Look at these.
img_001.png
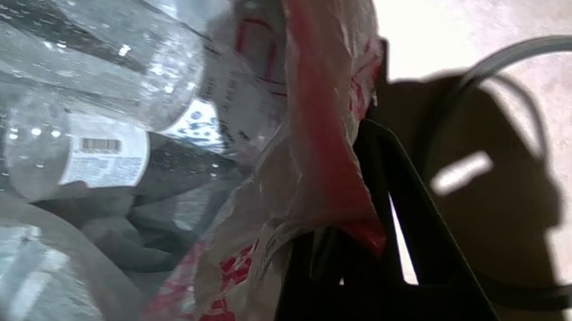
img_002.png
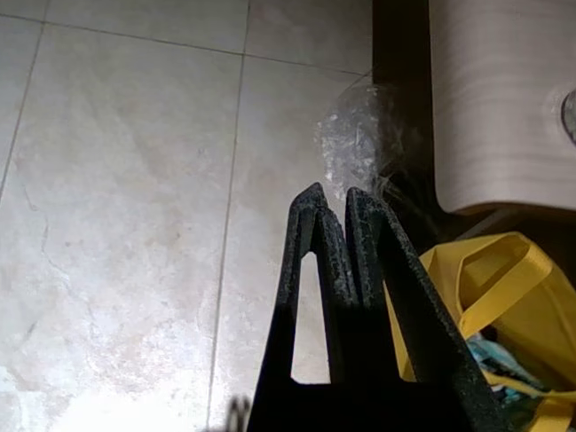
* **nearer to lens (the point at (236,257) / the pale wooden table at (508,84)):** the pale wooden table at (508,84)
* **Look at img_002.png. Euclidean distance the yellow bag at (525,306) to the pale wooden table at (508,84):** 20.1 cm
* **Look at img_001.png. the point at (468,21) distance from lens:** 40.9 cm
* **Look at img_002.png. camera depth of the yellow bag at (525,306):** 51.9 cm
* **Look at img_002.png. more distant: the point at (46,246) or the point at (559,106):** the point at (46,246)
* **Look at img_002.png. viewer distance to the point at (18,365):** 70.2 cm
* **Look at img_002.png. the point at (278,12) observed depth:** 94.8 cm
